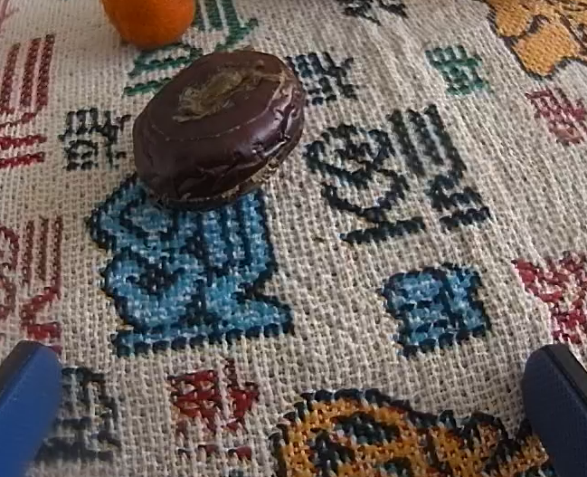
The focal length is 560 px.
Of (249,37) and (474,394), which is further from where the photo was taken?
(249,37)

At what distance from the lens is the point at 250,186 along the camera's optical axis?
4.81 inches

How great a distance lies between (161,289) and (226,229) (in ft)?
0.069

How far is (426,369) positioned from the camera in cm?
11.3

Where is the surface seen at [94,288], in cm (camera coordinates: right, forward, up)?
(-4.6, 12.3, -1.2)

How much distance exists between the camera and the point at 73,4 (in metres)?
0.183

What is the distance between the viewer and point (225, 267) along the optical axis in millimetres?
126

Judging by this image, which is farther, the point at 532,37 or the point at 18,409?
the point at 532,37

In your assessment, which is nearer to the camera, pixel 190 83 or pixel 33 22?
pixel 190 83

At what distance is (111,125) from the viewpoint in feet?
0.490

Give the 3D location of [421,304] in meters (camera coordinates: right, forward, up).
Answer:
(0.028, 0.121, -0.015)

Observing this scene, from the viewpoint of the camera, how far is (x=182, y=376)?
112 mm

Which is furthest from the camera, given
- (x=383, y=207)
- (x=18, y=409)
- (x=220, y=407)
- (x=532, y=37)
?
(x=532, y=37)

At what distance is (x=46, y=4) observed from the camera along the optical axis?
18.4 cm

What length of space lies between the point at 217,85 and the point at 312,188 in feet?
0.113

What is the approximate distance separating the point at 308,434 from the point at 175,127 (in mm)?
71

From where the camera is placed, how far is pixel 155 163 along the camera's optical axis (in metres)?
0.120

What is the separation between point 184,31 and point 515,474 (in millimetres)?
151

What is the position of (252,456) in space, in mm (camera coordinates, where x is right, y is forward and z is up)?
(-8, 103, -43)

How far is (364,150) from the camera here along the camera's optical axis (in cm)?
14.3

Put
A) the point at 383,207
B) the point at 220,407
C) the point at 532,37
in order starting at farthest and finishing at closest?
1. the point at 532,37
2. the point at 383,207
3. the point at 220,407

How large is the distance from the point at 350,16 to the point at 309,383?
0.392 ft
